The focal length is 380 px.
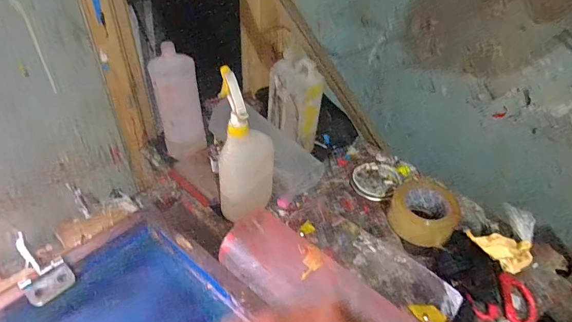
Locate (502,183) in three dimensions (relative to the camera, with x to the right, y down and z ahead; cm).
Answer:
(59.9, 6.3, 104.0)

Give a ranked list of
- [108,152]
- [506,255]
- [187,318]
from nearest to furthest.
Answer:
[187,318], [506,255], [108,152]

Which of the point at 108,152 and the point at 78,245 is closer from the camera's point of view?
the point at 78,245

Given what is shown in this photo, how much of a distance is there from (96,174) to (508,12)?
946mm

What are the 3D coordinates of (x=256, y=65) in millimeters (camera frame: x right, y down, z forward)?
(-83, -264, 1050)

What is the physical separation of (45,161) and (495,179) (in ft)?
3.568

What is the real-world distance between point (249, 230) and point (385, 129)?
27.95 inches

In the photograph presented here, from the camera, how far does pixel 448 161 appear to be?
112.0 cm

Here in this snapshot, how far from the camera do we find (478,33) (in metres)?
0.896

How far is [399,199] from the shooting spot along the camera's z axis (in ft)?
2.234

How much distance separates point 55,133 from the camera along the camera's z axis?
2.242ft

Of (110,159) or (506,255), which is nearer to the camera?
(506,255)

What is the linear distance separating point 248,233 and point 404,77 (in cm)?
70.2

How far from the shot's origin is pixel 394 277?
0.609m

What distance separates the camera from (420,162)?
117.6 cm

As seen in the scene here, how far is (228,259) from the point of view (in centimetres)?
57.0

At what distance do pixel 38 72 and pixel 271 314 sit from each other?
529 millimetres

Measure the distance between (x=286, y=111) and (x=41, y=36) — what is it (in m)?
0.424

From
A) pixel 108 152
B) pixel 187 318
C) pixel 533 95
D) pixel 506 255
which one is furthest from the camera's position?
pixel 533 95

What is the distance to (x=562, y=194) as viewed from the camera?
0.941 m

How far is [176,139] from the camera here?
2.475 ft

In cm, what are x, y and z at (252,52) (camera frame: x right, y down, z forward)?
(-9.2, -29.5, 102.8)

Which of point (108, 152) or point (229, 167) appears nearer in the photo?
point (229, 167)
